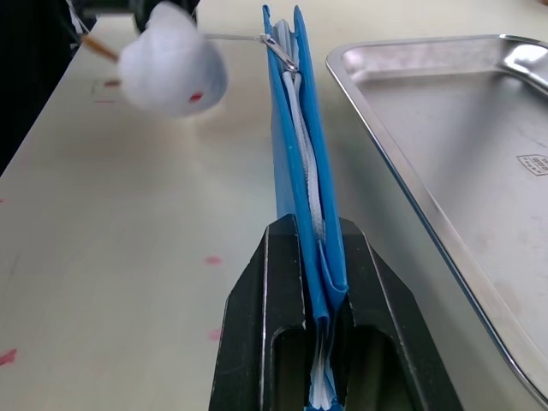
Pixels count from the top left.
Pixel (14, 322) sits 145 mm from the camera.
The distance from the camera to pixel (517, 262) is 162 mm.
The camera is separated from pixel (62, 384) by 127 mm.
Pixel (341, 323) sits 60 mm from the camera.
